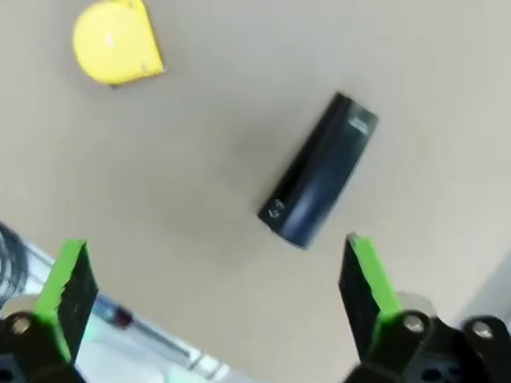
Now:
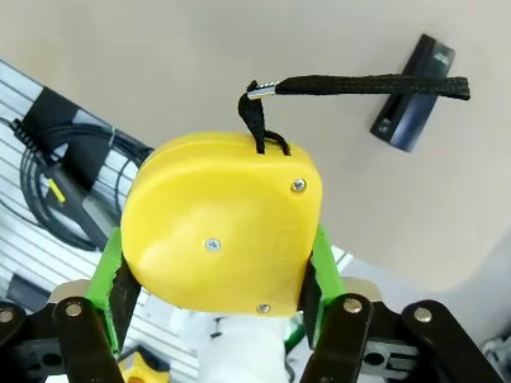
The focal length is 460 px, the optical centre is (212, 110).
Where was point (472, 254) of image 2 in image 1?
hidden
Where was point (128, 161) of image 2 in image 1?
out of view
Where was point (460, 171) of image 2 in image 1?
hidden
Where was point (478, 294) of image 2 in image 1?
out of view
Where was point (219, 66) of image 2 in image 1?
[66, 110]
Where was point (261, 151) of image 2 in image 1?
moved
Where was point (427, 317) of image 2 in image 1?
on the gripper
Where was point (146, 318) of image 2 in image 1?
out of view
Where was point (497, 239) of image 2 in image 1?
hidden
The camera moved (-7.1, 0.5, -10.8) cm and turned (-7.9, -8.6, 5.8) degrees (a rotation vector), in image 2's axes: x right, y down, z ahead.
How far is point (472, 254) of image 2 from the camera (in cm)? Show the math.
Match in image 1: hidden, so can't triangulate
Depth by eye ≈ 50.3 cm
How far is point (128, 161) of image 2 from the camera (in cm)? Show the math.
Match in image 1: out of view, so can't triangulate
Depth by eye ≈ 66.1 cm
